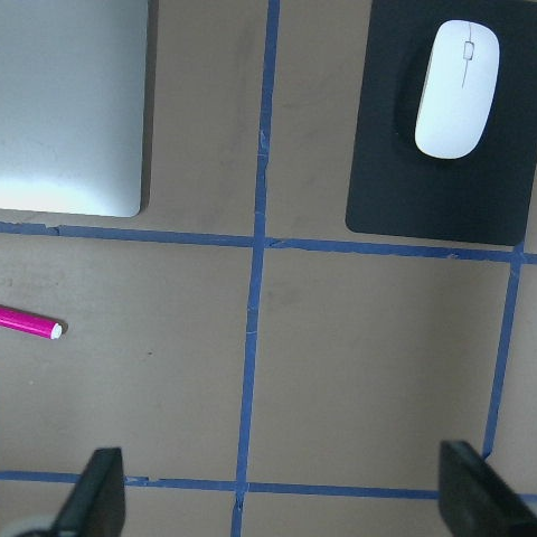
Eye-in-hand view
**Is the mouse to your left, gripper-wise? Format: JSON**
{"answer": false}

